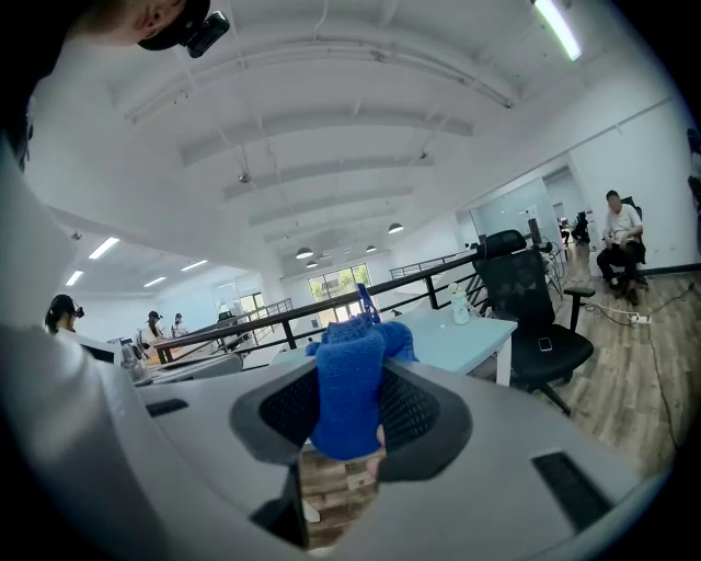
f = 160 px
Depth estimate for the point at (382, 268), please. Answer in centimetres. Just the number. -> 765.4
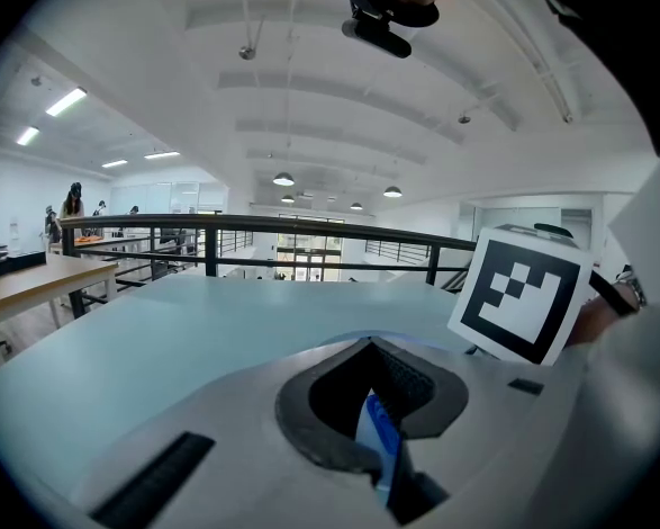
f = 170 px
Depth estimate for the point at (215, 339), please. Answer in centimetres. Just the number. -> 26.5
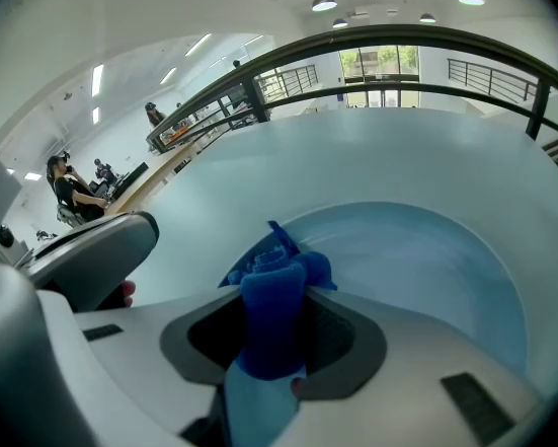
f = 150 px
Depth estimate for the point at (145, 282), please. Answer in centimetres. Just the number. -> 19.4
